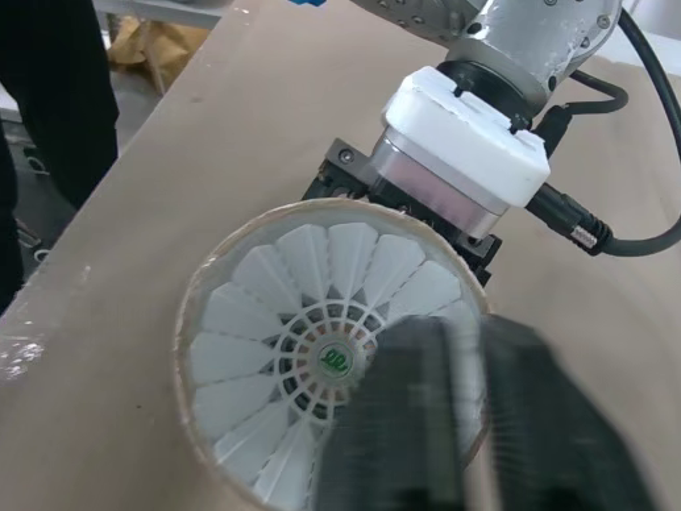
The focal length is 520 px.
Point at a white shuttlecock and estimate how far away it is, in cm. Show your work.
Location: (289, 307)
Edge pixels: (181, 403), (481, 289)
Span in the image = sqrt((481 - 181)^2 + (403 - 289)^2) = 321 px
Actual span ≈ 7.1 cm
Distance = focal length * actual span / span in the image = 520 * 7.1 / 321 = 11.5 cm
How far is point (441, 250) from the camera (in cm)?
11.7
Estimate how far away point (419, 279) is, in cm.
12.0
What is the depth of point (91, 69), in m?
0.859
